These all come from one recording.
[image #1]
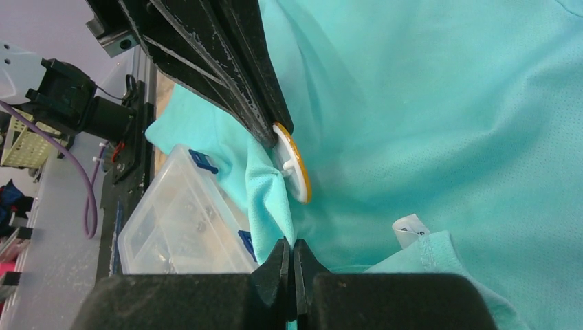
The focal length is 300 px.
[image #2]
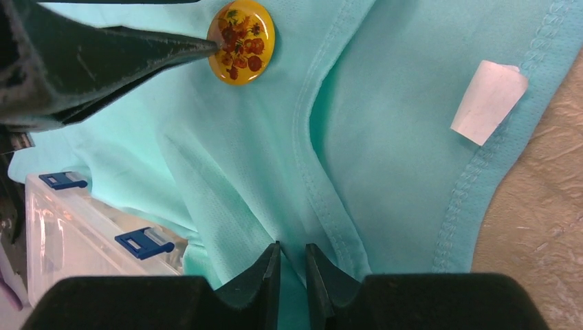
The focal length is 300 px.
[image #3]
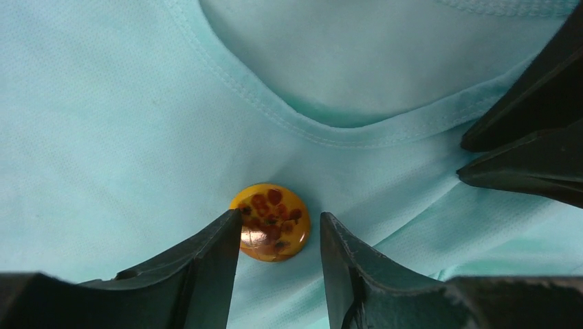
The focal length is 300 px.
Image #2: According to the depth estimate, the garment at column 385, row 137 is 128 mm from the camera.
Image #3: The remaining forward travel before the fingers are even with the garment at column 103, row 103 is 31 mm.
